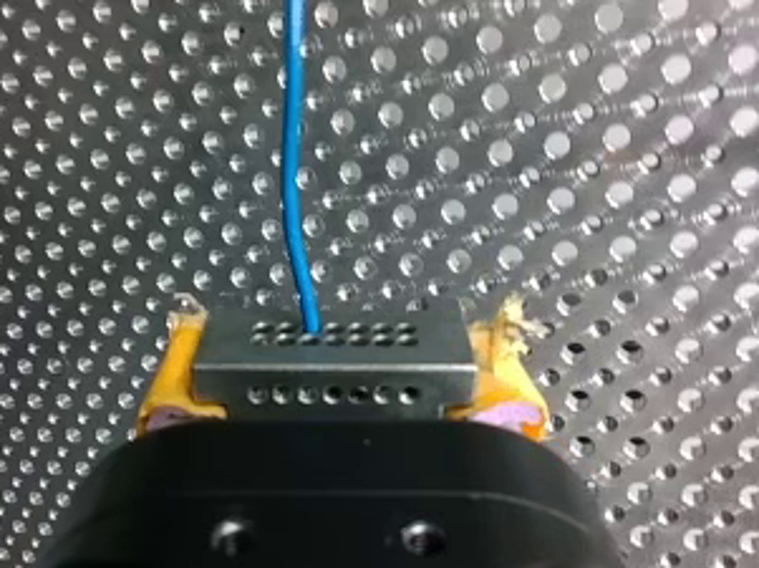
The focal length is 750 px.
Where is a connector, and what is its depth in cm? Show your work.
Position in the image: (329, 382)
Edge pixels: (192, 359), (472, 359)
Size in pixels = 472 − 192 = 280 px
Real size ≈ 4.1 cm
Distance from the camera = focal length × real size / size in pixels = 750 × 4.1 / 280 = 11.0 cm
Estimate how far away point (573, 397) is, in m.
0.302
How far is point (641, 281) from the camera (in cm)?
27.7
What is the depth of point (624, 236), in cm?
27.4
